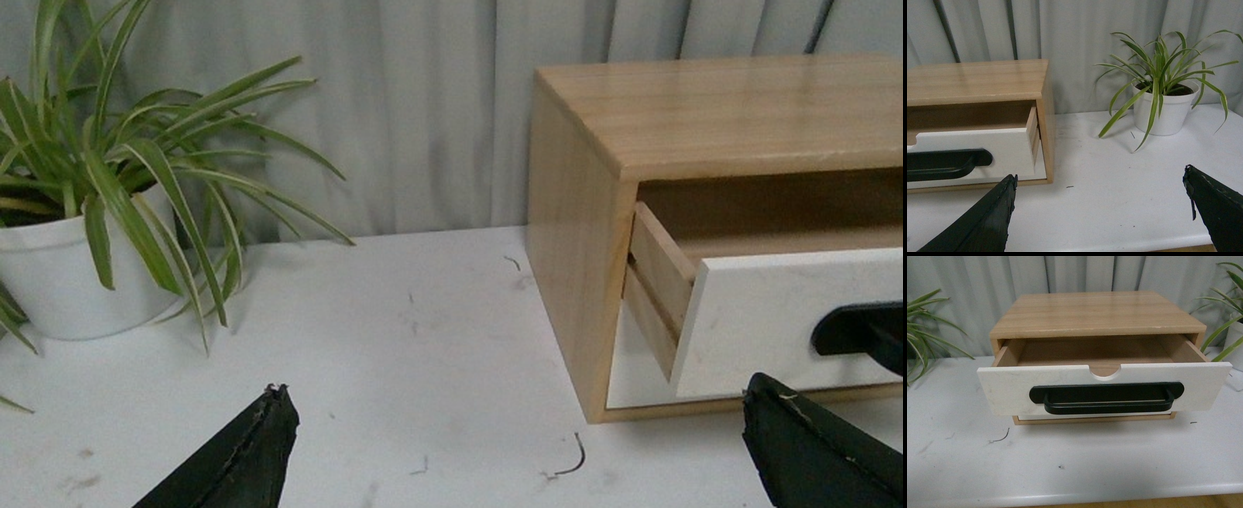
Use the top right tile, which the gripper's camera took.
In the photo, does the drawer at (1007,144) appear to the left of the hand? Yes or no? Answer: yes
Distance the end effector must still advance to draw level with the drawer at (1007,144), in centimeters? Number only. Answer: 15.2
